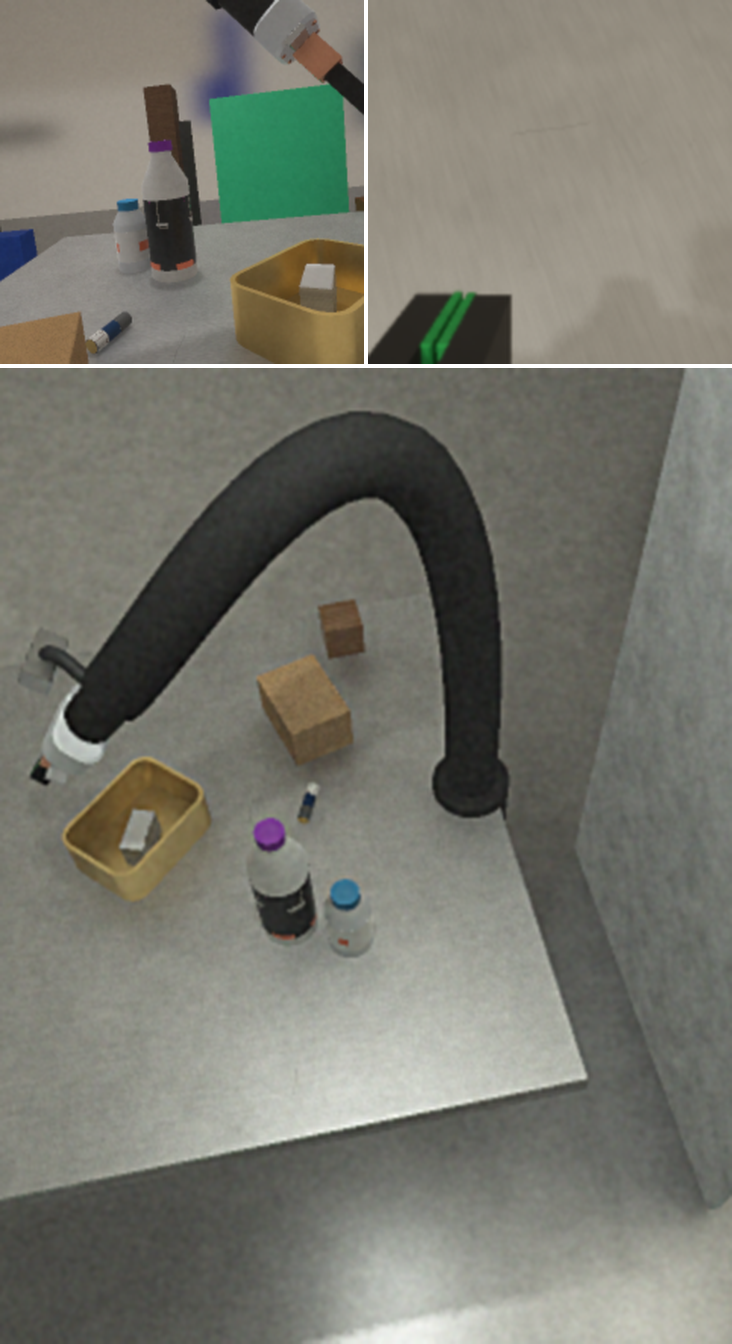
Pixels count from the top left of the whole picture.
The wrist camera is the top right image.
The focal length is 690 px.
- true distance pixel x=392, y=1 to pixel x=471, y=263: 7.0 inches
- pixel x=427, y=160 range from camera: 14.4 inches
- distance from pixel x=663, y=323 to pixel x=615, y=223: 2.2 inches
- distance between pixel x=376, y=174 and pixel x=427, y=160: 1.0 inches
- pixel x=615, y=223 depth (from camera): 13.4 inches
- shallower of pixel x=663, y=323 and pixel x=392, y=1: pixel x=663, y=323
- depth to pixel x=376, y=174: 14.3 inches
